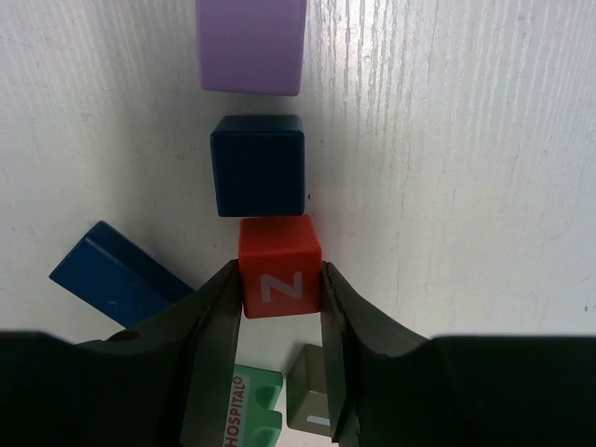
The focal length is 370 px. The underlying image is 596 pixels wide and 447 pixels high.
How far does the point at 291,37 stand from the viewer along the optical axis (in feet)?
0.33

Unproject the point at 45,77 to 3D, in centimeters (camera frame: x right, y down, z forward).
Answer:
(-9.1, -5.5, 13.0)

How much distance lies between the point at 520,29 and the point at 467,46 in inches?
0.73

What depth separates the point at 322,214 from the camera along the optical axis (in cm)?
15.8

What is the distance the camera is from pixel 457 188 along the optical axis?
0.15m

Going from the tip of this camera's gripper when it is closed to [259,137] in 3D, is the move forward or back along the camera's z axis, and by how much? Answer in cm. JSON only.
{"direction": "back", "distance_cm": 3.6}

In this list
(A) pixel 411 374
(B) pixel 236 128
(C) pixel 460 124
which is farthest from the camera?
(C) pixel 460 124

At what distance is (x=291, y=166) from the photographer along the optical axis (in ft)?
0.39

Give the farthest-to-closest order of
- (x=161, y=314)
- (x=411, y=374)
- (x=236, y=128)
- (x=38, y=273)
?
1. (x=38, y=273)
2. (x=236, y=128)
3. (x=161, y=314)
4. (x=411, y=374)

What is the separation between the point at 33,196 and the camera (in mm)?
149

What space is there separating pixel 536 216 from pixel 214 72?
0.487ft

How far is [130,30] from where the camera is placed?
124 millimetres

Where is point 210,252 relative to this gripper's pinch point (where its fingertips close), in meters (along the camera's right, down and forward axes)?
(-0.033, -0.006, 0.015)

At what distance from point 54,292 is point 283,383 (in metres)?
0.12

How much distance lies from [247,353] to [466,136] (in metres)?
0.15

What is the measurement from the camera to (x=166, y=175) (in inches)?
5.82

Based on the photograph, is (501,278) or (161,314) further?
(501,278)

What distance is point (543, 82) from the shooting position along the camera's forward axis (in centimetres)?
13.7

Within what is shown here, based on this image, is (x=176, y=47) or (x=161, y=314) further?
(x=176, y=47)

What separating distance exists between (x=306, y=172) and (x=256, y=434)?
0.12m

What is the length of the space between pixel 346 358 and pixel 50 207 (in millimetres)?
143

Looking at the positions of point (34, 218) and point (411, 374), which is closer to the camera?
point (411, 374)

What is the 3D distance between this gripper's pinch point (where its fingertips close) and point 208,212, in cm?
4.0

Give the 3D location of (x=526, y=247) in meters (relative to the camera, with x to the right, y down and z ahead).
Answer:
(0.107, 0.009, 0.169)

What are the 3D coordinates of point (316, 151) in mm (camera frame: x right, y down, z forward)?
(7, -31, 146)

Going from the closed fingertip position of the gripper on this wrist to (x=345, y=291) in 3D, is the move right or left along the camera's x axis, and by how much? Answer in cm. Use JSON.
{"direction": "right", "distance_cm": 2.0}

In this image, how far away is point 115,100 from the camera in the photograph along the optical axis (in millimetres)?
134
